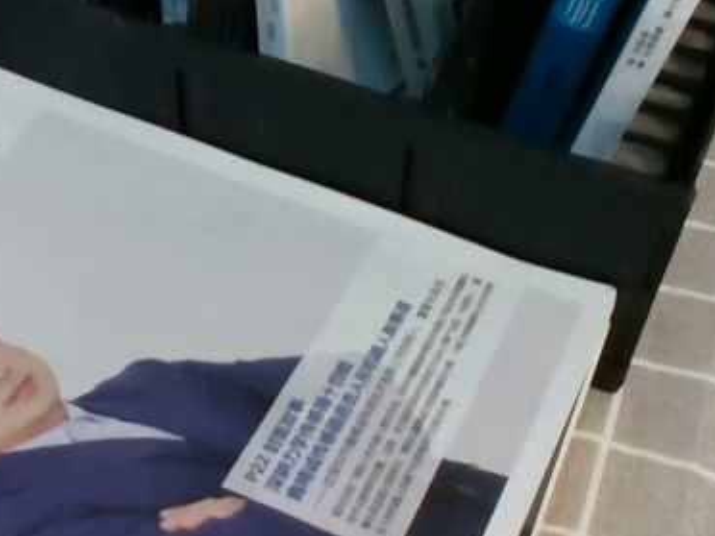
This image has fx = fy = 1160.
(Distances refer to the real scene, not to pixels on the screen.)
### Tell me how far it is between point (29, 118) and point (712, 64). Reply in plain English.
Looks like 11.4 inches.

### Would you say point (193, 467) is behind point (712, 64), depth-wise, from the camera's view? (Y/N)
N

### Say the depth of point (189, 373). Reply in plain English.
It's about 13.5 inches away.

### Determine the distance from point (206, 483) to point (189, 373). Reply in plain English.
About 1.5 inches apart.

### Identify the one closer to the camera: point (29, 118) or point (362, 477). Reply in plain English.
Point (362, 477).

